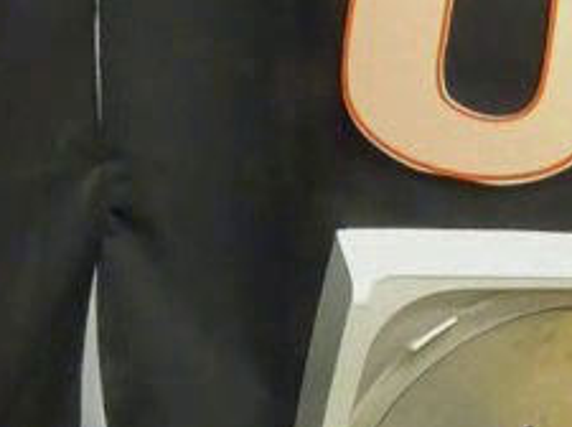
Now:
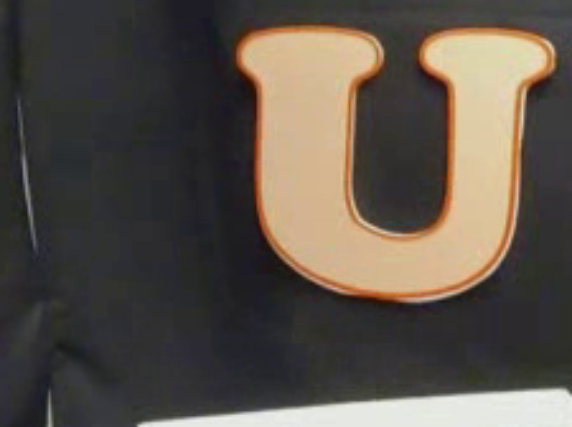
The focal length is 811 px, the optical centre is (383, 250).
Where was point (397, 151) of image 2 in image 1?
[494, 35]
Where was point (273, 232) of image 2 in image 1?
[356, 106]
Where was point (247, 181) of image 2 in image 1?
[335, 54]
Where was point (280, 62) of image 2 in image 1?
out of view
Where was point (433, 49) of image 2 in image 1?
out of view
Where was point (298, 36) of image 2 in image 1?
out of view
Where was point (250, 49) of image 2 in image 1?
out of view
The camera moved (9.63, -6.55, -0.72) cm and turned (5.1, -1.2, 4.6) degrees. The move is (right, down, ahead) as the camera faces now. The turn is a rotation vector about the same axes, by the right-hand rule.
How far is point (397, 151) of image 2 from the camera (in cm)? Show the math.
Same point in image 1: (494, 35)
Lens distortion: too large to triangulate
Depth by eye ~ 78.6 cm
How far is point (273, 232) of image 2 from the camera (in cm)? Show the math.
Same point in image 1: (356, 106)
Lens distortion: too large to triangulate
Depth by eye ~ 83.6 cm
